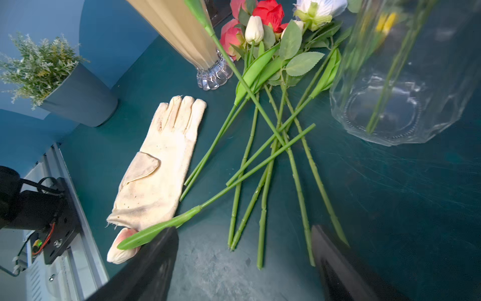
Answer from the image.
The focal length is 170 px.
(1) To set a block down between the red rose at <269, 10> and the cream glove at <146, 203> in the image, which side of the cream glove should it go on, right or left?
A: right B: left
Solution: A
(2) When the cream glove is spotted before the red rose at <269, 10> during a straight side-to-side glance across the photo, toward which side, left or right, is the glance moving?
A: left B: right
Solution: B
